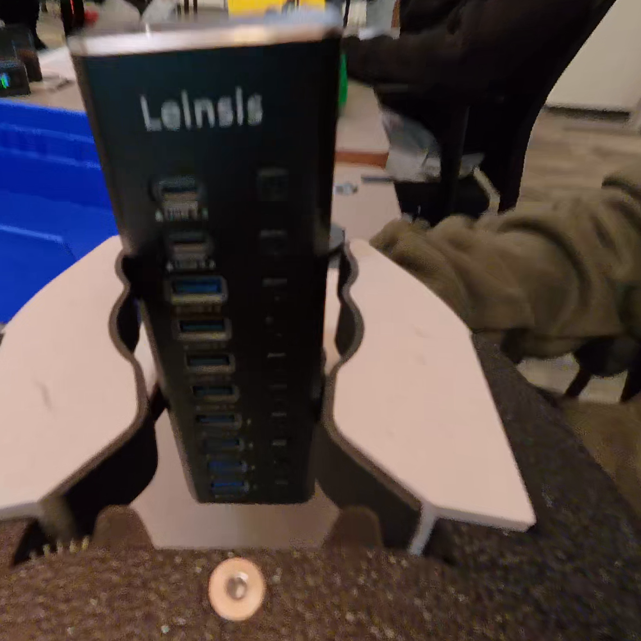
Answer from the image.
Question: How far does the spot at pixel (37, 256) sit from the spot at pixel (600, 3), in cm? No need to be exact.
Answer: about 97cm

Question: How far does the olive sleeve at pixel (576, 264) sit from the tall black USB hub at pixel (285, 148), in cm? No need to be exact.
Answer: about 31cm

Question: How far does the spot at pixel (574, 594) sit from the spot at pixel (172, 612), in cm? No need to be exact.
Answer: about 5cm

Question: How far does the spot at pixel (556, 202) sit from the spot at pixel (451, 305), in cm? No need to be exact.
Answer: about 14cm

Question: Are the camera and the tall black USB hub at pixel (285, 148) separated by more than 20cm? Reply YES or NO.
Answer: NO

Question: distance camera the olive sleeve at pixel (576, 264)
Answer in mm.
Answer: about 345mm

